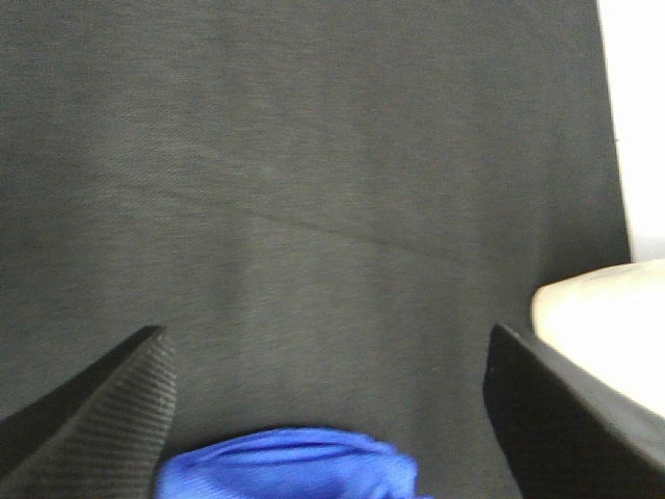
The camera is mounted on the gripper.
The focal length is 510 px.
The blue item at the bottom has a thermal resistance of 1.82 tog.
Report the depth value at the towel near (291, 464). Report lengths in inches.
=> around 11.6 inches
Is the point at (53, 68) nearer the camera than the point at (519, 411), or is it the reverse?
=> the point at (519, 411)
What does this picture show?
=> A close view from a gripper shows a dark grey fabric-like surface with a crumpled blue item at the bottom and a pale object at the right.
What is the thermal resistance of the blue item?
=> Its thermal resistance is 1.82 tog.
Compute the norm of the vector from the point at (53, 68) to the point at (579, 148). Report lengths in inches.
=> around 22.8 inches
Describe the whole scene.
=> A dark grey, finely textured surface with a faint crease fills most of the view. A crumpled bright blue item sits at the bottom edge between two dark gripper fingers. On the right are a white area and a pale, rounded object, both partly cut off.
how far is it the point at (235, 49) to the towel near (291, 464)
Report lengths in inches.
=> around 9.8 inches
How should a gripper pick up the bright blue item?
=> Pinch a raised fold gently
